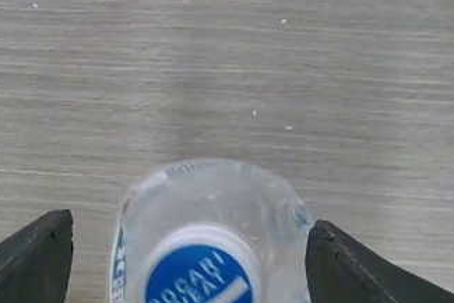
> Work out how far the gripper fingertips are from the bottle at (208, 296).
~3.1 cm.
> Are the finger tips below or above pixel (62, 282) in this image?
Above.
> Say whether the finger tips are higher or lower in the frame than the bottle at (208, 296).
Higher.
